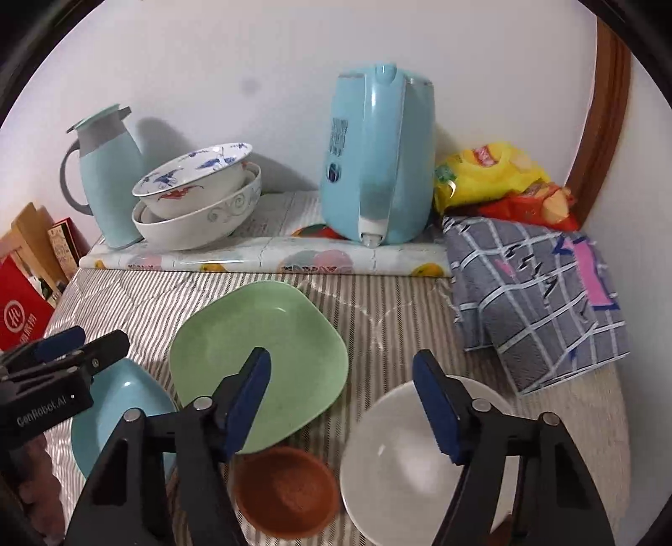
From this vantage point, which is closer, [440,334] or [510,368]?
[510,368]

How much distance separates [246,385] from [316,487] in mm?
122

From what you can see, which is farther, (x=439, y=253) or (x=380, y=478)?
(x=439, y=253)

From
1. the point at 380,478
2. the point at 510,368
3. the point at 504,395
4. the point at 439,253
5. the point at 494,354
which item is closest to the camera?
the point at 380,478

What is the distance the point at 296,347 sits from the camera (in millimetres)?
231

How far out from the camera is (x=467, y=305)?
22.6cm

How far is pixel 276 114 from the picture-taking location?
321mm

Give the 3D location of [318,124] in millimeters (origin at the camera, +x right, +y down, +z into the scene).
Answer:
(-35, -245, 335)

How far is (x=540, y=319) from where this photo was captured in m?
0.196

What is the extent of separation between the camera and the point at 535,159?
335 millimetres

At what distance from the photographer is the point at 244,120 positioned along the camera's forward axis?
322 millimetres

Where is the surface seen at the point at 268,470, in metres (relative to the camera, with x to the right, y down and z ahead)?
(-0.052, 0.130, 0.144)

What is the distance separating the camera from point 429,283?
28.0 centimetres

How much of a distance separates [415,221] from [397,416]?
222mm

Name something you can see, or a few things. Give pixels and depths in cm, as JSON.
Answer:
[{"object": "white bowl", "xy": [399, 462], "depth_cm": 14.5}, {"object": "small brown bowl", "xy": [290, 492], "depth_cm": 14.5}, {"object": "checked cloth", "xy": [542, 289], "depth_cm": 21.8}]

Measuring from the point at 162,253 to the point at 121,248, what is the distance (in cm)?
14.0

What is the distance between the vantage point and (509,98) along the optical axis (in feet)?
0.872

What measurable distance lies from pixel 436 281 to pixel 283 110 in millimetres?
326
